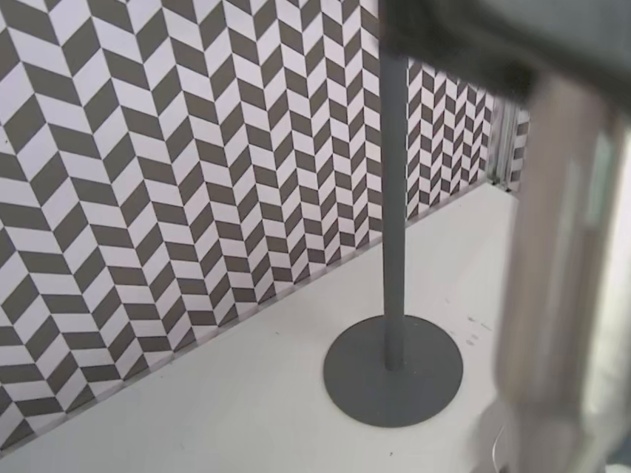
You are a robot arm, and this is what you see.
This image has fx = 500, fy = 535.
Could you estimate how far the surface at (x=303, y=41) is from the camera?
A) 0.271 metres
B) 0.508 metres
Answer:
B
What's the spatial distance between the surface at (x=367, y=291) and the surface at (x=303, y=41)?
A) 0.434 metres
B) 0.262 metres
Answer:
B
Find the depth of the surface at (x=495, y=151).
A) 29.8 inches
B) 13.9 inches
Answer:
A
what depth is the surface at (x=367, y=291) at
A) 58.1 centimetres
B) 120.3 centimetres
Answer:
A
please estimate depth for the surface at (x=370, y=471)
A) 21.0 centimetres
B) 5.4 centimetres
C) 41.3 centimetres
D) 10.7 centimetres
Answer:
C
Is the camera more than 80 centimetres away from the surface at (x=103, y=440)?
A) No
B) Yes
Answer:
A
